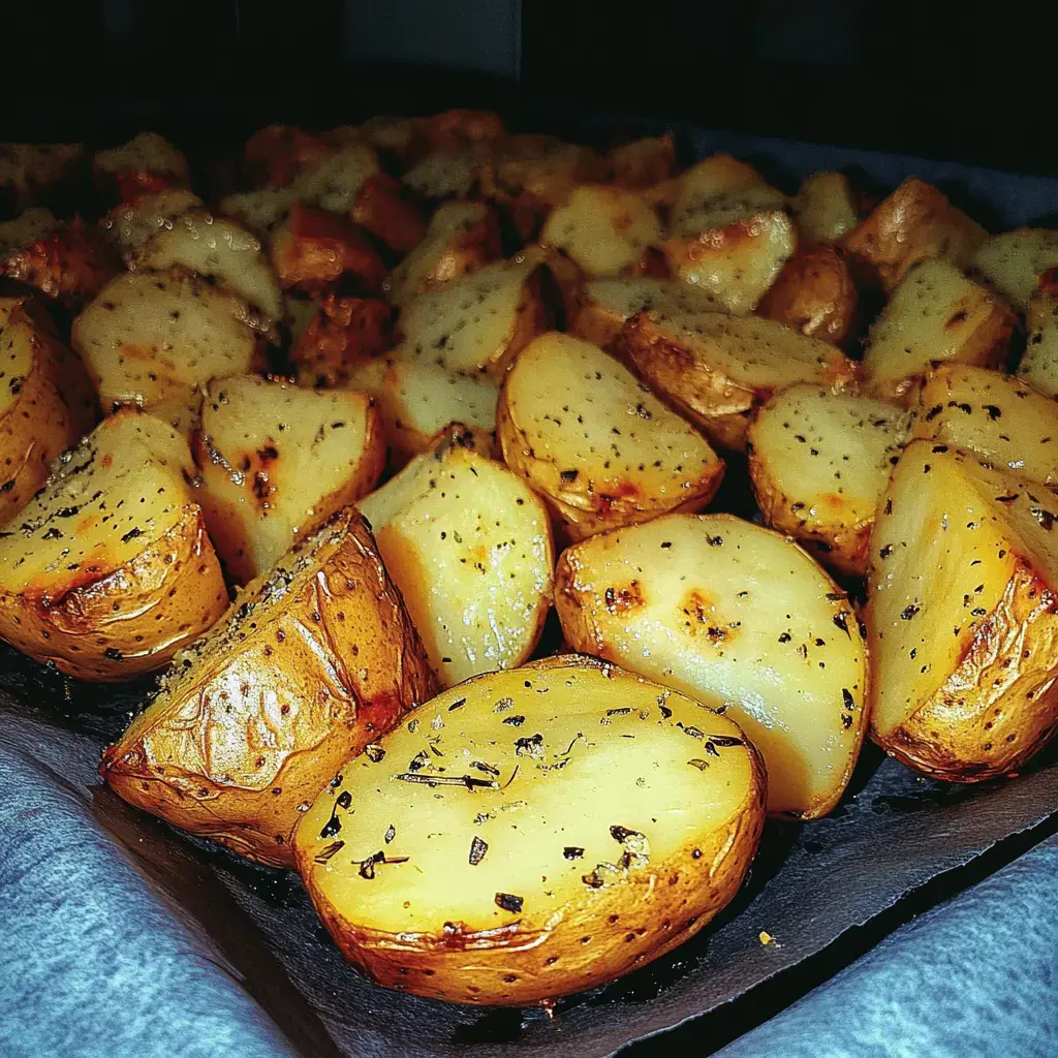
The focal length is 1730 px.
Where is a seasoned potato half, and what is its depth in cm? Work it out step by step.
Pixel: (532, 834)
Edge pixels: (310, 894), (760, 774)
Size in pixels = √((760 - 310)² + (894 - 774)²) = 466 px
Physical size ≈ 5.7 cm
Distance = focal length × physical size / size in pixels = 1730 × 5.7 / 466 = 21.2 cm
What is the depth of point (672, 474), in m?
0.28
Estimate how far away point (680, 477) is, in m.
0.28
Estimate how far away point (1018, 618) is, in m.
0.23
